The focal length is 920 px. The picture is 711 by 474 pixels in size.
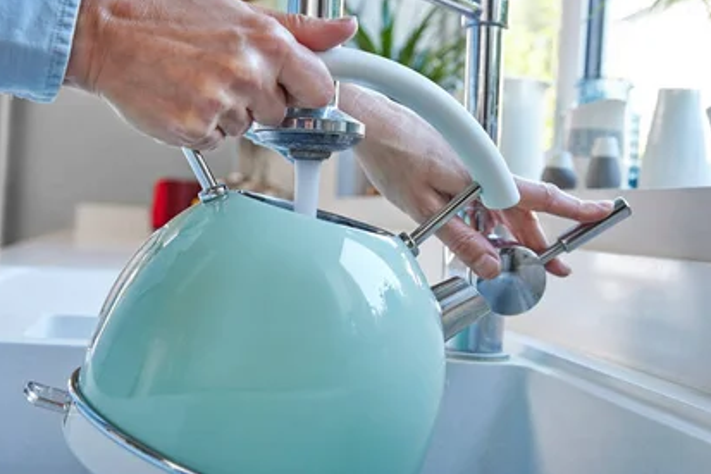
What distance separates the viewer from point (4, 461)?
2.42ft

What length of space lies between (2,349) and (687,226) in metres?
0.56

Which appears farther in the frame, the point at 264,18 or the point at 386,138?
the point at 386,138

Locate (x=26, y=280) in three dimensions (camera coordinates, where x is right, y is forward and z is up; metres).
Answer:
(-0.48, 1.33, -0.06)

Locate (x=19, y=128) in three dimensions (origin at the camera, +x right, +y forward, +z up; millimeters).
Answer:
(-1397, 3745, 452)

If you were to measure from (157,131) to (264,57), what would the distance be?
2.6 inches

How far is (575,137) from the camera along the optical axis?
118cm

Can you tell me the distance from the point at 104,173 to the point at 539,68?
2410 mm

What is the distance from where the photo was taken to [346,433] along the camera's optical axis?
0.43 m

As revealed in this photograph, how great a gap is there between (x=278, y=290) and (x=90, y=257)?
4.96 feet

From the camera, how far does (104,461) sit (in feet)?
1.47

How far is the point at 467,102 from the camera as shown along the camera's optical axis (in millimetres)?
757

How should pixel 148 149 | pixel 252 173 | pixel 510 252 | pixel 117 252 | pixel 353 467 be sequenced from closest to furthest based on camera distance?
pixel 353 467, pixel 510 252, pixel 117 252, pixel 252 173, pixel 148 149

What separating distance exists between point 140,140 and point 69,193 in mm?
382

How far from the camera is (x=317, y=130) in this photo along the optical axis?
45cm

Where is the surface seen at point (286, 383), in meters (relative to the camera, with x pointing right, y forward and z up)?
(-0.03, 0.42, -0.07)

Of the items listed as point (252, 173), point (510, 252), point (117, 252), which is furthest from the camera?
point (252, 173)

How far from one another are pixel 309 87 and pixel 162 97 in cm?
7

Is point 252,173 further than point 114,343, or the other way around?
point 252,173

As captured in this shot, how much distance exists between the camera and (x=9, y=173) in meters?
3.75

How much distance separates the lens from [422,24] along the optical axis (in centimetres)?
181

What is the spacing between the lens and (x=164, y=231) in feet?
1.64
